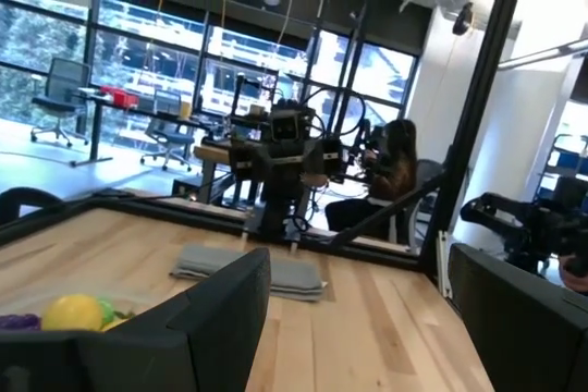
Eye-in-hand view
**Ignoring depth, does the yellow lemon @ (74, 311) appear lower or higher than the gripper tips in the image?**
Lower.

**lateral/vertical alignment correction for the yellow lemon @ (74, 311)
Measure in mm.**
Left by 223 mm and down by 135 mm.

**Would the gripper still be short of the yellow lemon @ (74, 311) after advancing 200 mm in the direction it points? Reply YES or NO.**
NO.

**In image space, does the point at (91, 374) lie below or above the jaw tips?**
Below.

